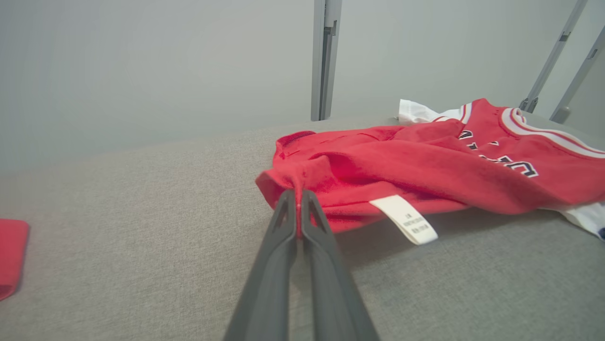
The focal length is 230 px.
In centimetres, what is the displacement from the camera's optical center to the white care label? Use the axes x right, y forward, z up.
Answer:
[4.9, 12.1, -1.4]
